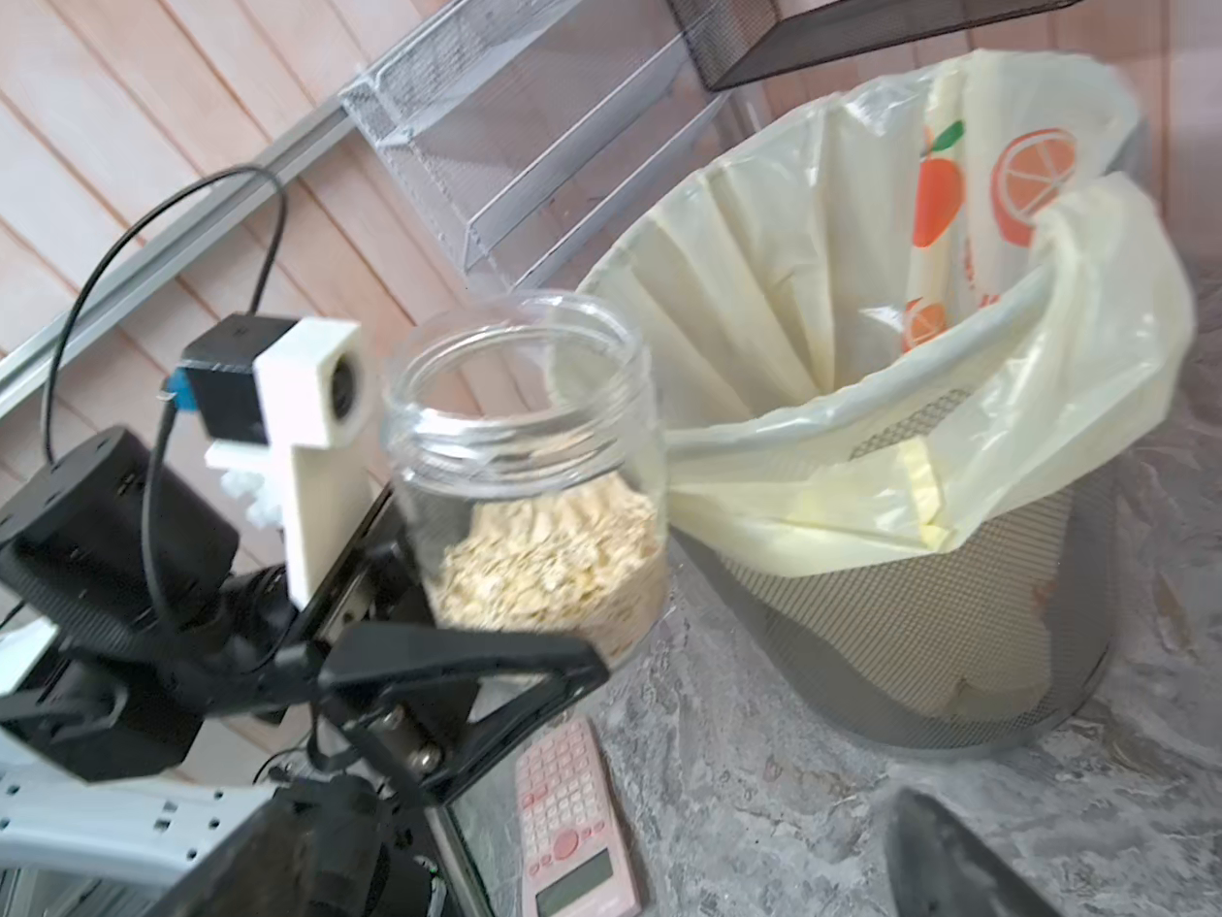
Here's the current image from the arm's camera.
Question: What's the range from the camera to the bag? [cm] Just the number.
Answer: 42.0

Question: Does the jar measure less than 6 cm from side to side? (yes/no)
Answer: No

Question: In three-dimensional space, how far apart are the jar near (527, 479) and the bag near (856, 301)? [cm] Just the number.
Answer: 32.1

